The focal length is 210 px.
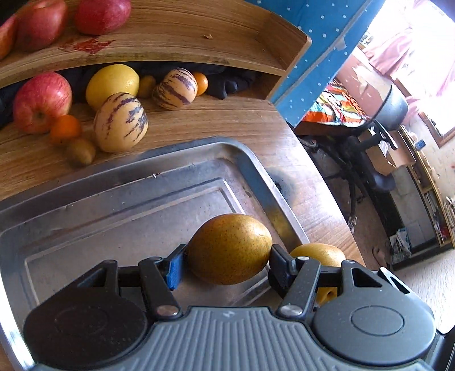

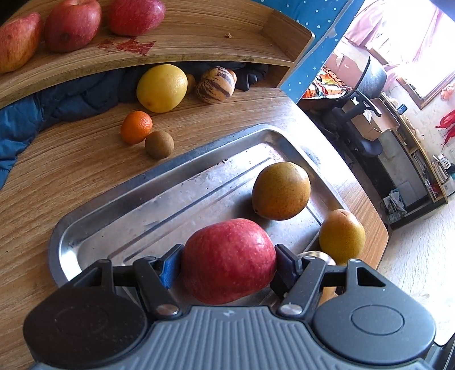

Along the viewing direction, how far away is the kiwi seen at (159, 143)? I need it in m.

~0.183 m.

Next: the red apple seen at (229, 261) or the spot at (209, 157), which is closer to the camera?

The red apple seen at (229, 261).

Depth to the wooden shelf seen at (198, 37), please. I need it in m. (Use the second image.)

~0.224 m.

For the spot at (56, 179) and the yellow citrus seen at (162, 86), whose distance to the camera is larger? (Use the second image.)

The yellow citrus seen at (162, 86).

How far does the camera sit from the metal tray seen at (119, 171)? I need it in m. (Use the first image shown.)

~0.164 m.

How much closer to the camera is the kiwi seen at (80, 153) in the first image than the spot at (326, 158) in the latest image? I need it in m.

0.167 m.

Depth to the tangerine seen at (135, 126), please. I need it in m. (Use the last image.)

~0.174 m.

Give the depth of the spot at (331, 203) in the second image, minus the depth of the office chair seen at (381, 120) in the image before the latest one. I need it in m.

-0.822 m.

